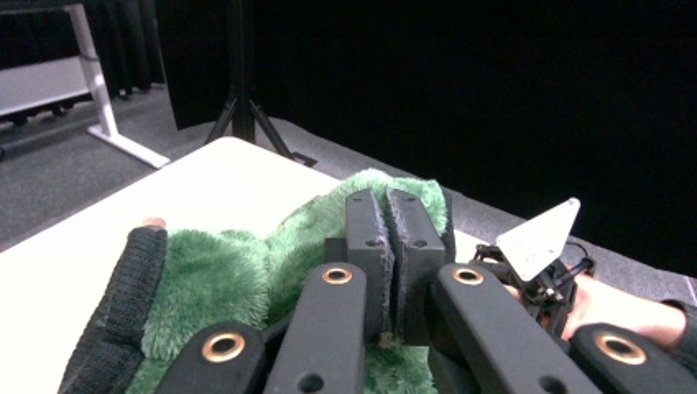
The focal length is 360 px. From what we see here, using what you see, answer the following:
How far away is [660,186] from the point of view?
3.879 ft

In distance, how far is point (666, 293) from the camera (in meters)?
1.470

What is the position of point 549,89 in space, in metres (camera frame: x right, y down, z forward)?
(0.673, -0.362, 1.187)

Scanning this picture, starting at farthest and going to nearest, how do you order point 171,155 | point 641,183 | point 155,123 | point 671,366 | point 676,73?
point 155,123 → point 171,155 → point 641,183 → point 676,73 → point 671,366

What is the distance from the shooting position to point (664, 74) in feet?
3.377

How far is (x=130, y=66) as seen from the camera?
82.31 inches

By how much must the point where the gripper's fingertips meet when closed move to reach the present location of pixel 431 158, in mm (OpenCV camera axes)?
(345, -174, 1415)

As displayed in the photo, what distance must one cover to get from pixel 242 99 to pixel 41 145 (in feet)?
3.095

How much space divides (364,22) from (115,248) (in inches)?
48.20

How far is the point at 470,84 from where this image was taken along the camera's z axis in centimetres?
129.2

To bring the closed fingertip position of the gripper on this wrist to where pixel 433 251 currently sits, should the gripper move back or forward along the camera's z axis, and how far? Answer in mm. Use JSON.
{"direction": "back", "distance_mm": 33}

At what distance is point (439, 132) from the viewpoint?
1.448 metres

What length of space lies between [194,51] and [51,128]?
2.922 ft

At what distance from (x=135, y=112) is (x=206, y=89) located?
677mm

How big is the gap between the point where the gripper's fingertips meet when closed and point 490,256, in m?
0.346

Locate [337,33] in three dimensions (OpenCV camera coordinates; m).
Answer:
(-0.043, -0.653, 1.417)

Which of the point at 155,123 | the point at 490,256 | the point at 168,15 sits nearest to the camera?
the point at 490,256

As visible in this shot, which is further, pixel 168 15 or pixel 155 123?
pixel 155 123

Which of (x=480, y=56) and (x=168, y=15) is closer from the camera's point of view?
(x=480, y=56)

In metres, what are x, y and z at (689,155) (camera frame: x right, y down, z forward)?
(1.057, -0.131, 1.100)

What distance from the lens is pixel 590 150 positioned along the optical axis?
1223 mm

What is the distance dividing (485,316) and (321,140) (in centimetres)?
192.2

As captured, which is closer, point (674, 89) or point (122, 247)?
point (122, 247)

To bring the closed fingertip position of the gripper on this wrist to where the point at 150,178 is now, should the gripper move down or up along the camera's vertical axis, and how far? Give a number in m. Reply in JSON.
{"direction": "up", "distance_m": 0.036}

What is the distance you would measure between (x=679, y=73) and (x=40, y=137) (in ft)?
8.120

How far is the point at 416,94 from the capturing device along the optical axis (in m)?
1.406

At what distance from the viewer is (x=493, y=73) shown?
123.9 cm
